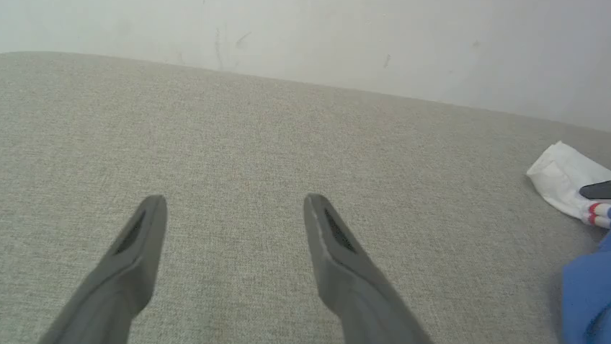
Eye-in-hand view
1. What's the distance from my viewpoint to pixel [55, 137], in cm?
23.3
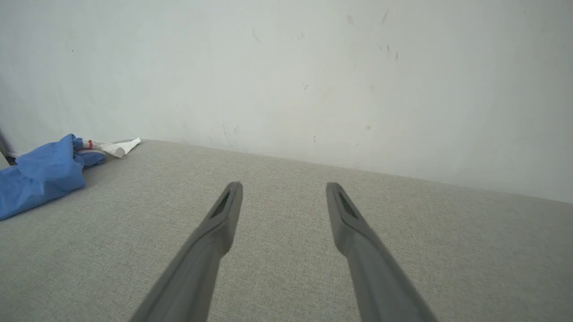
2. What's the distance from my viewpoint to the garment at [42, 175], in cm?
31.7
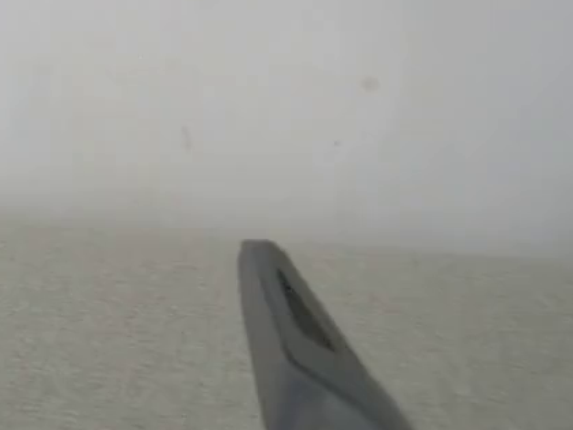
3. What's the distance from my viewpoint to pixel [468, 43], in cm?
43.4
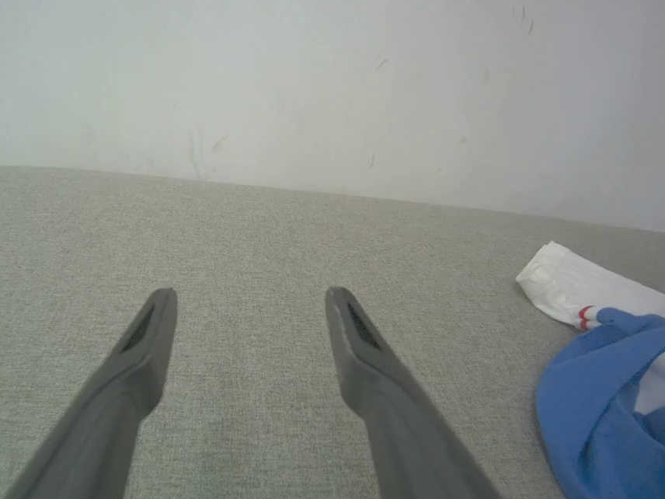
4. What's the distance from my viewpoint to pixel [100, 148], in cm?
48.3
